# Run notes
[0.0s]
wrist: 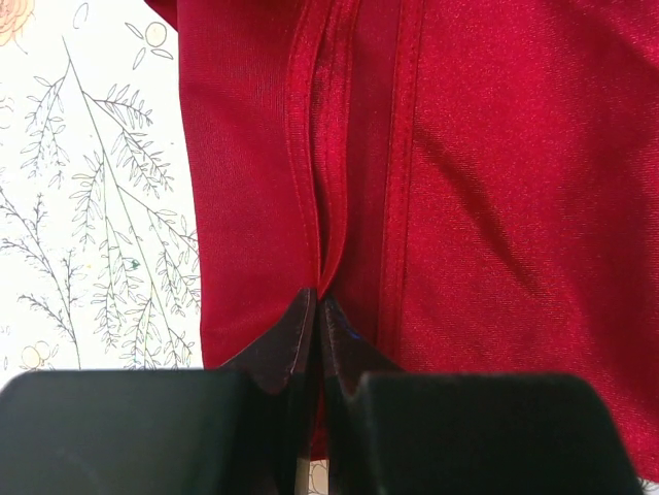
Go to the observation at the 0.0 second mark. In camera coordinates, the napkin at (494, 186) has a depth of thirteen centimetres.
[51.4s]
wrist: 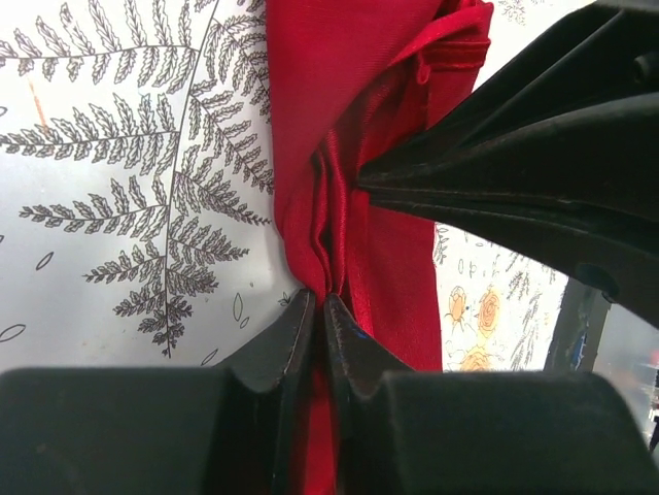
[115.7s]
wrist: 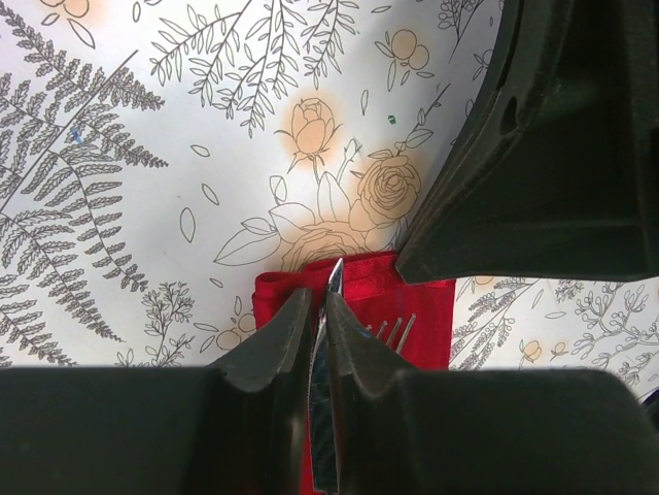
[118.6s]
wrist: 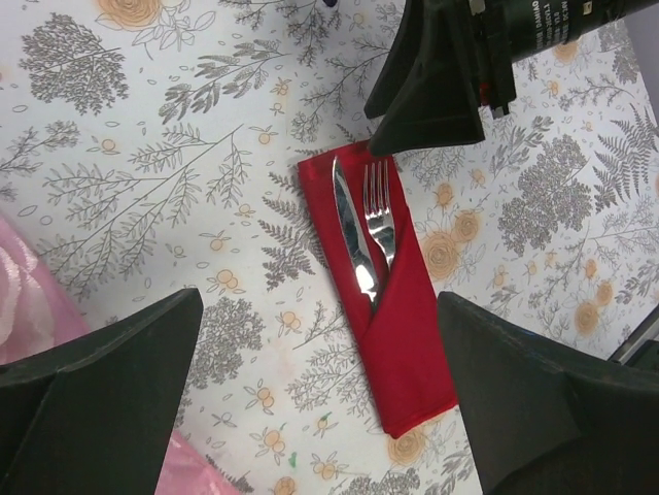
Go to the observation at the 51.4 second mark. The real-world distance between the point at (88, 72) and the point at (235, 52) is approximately four centimetres.
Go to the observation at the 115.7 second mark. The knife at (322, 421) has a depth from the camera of sixteen centimetres.
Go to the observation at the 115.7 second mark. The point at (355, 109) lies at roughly fifteen centimetres from the camera.
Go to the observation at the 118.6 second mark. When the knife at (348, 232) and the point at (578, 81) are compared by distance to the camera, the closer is the knife at (348, 232).
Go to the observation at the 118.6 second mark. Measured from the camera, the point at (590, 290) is forty-six centimetres away.
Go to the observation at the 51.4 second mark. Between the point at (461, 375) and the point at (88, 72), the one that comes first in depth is the point at (461, 375).
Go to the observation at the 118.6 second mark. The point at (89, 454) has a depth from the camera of eight centimetres.
